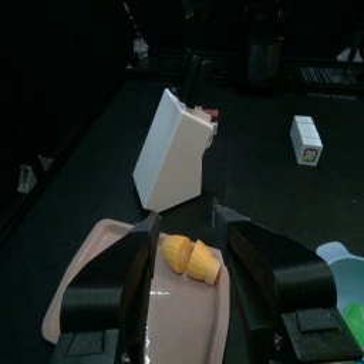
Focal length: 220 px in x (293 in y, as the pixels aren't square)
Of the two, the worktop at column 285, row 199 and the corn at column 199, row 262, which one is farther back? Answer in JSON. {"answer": "worktop"}
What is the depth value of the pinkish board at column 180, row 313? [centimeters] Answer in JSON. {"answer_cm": 28.1}
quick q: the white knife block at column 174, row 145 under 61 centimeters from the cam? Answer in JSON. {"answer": true}
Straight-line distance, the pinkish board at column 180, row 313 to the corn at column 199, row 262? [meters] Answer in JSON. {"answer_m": 0.054}
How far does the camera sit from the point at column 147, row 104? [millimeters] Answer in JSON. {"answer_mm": 614}
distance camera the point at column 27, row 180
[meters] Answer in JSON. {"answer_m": 0.407}
